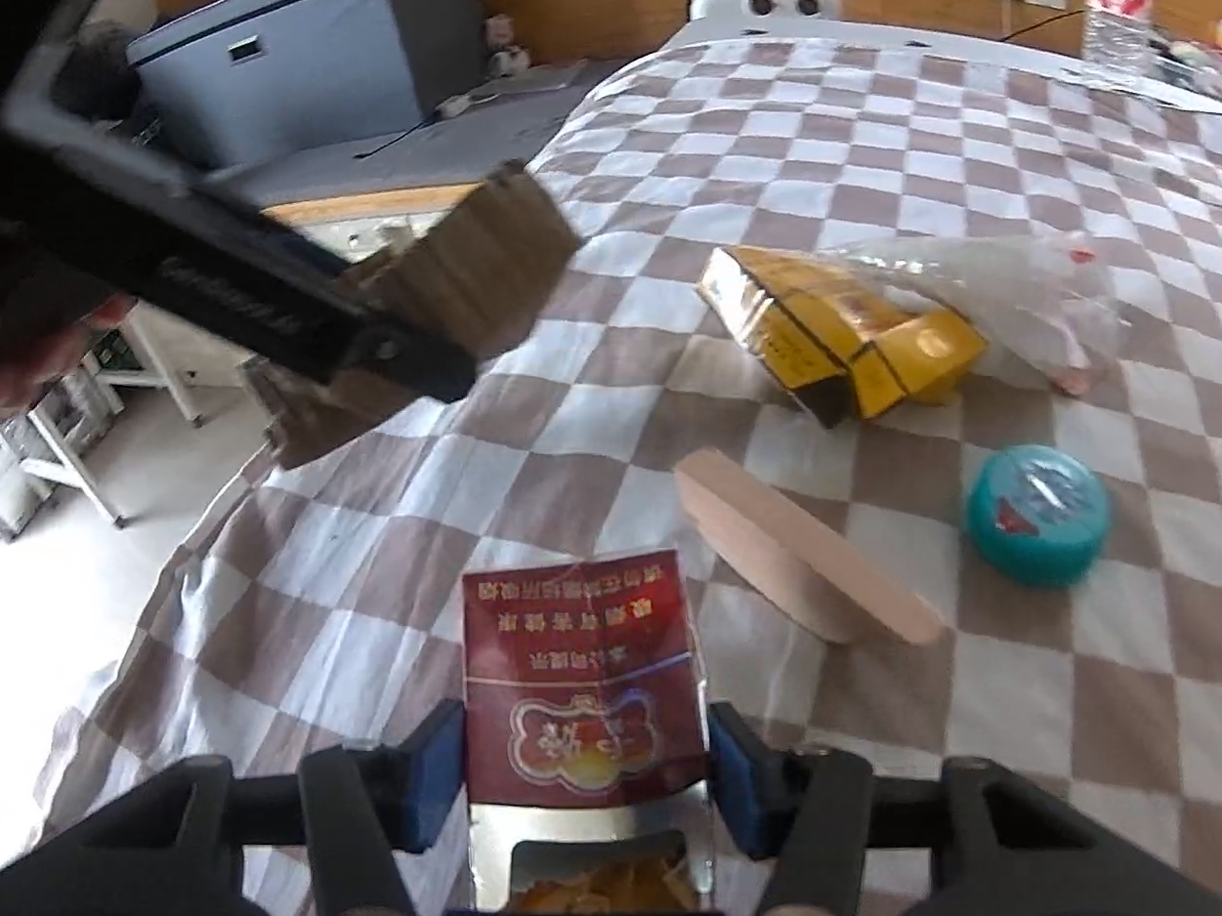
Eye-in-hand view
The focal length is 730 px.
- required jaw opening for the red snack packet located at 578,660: 1.6 inches
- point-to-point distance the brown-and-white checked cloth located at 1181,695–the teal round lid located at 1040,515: 2.9 inches
